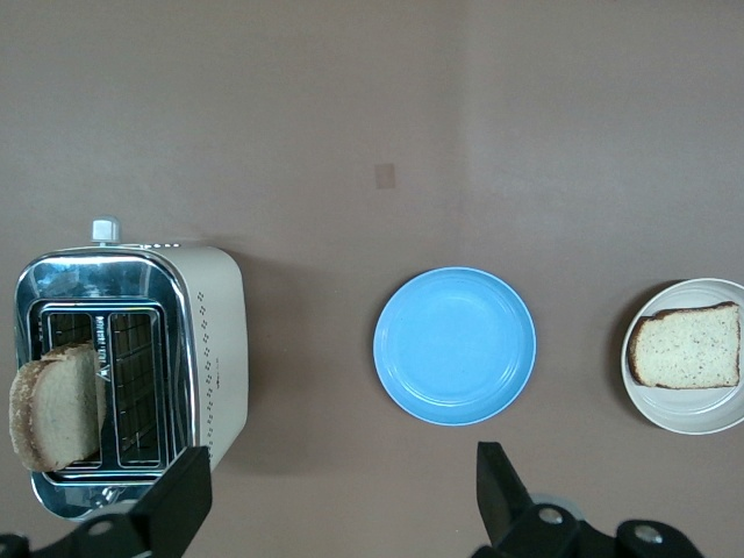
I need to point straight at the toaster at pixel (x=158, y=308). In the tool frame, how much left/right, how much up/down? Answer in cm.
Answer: 17.5 cm left and 2.2 cm up.
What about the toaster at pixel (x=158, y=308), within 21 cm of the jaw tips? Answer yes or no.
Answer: No.
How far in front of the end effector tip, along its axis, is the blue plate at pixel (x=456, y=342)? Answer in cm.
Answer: ~39.7 cm.
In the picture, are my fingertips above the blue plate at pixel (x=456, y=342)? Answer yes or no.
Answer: No.
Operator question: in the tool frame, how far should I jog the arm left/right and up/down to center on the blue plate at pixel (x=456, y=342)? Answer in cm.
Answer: 11.0 cm right and 4.5 cm down.
